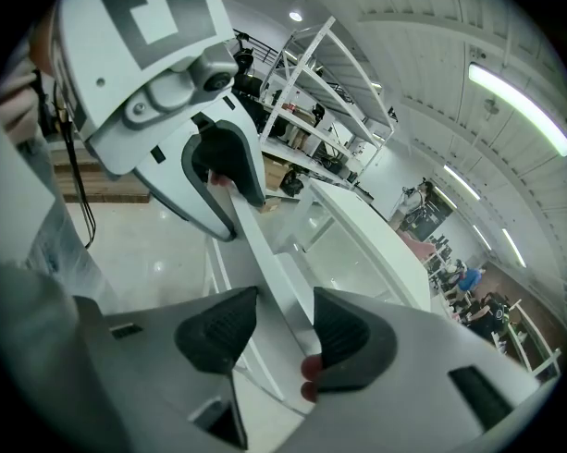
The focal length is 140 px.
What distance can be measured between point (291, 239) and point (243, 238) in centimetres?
142.1

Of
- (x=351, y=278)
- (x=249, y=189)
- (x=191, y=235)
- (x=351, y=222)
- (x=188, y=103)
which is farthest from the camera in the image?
(x=351, y=278)

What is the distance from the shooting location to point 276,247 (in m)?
1.028

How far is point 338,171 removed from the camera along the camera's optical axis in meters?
2.260

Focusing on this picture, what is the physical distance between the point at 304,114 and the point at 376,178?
5.656m

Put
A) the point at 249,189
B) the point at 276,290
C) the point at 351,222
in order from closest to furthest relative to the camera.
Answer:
the point at 276,290 < the point at 249,189 < the point at 351,222

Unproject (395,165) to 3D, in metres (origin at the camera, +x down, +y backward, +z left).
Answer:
(-2.425, -4.453, -4.593)

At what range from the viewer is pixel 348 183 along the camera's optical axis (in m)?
2.303

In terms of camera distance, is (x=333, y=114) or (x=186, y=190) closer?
(x=186, y=190)

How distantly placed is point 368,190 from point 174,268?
6829mm

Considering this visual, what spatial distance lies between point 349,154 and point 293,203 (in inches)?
44.35

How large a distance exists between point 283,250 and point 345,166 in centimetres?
196.7

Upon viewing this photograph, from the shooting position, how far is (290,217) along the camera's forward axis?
0.865 m

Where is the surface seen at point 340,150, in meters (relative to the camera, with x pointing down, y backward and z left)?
(-1.039, -1.662, -0.788)

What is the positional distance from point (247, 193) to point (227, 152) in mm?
48

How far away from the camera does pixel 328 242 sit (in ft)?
6.042

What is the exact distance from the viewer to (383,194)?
16.450 ft

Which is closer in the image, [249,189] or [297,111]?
[249,189]

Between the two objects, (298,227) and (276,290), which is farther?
(298,227)

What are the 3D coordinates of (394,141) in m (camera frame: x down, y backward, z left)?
(-3.484, -4.272, -4.665)

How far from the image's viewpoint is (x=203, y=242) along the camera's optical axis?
1005 millimetres

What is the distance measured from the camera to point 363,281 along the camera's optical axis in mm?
1604

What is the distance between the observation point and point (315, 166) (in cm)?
177.0
